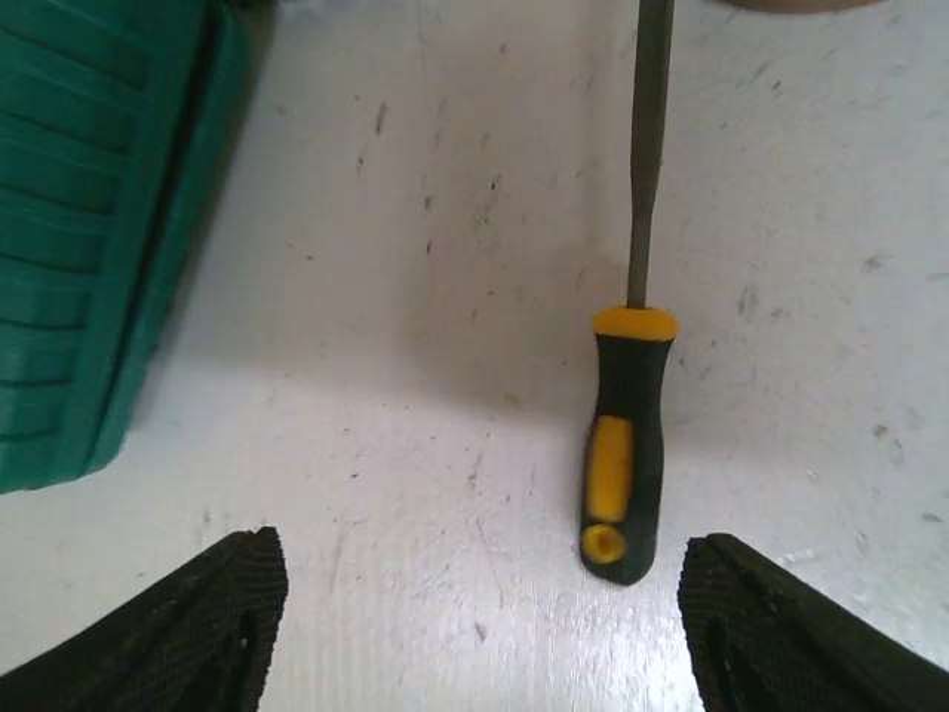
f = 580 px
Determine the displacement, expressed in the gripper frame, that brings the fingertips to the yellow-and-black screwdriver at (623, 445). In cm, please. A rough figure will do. 3 cm right; 0 cm up; 3 cm forward
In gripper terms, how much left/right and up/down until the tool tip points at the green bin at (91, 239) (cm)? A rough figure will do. 8 cm left; 4 cm up
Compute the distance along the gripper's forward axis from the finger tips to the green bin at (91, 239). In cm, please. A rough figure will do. 5 cm
